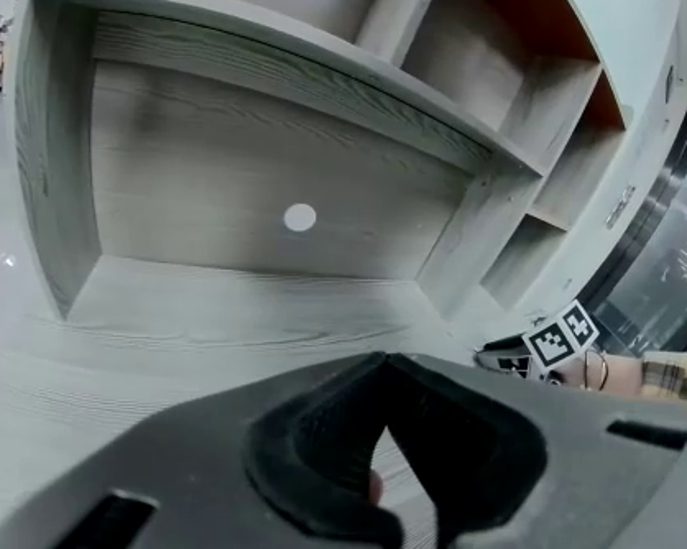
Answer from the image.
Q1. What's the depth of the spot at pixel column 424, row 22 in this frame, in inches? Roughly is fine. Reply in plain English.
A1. Along the camera's viewing axis, the spot at pixel column 424, row 22 is 9 in out.

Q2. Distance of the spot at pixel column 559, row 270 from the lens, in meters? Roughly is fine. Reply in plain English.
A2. The estimated depth of the spot at pixel column 559, row 270 from the camera is 1.14 m.

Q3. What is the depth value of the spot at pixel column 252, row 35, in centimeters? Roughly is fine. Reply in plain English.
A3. The distance between the lens and the spot at pixel column 252, row 35 is 17 cm.

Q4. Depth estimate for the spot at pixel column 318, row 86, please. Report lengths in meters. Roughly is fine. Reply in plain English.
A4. Looking through the camera, the spot at pixel column 318, row 86 is about 0.25 m away.

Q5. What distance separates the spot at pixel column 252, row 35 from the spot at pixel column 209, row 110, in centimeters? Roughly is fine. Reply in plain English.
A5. A straight line from the spot at pixel column 252, row 35 to the spot at pixel column 209, row 110 would be 11 cm long.

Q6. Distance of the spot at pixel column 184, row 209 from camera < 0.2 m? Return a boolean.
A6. False

